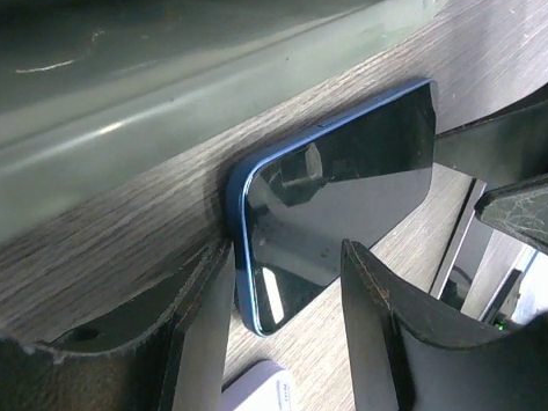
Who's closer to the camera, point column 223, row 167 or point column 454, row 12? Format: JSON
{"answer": "point column 223, row 167"}
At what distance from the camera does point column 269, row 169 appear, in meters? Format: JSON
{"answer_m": 0.148}
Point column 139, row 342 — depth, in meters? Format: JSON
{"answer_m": 0.064}
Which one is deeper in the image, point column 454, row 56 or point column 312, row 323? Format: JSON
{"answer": "point column 454, row 56"}
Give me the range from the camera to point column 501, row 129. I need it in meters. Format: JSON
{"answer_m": 0.241}
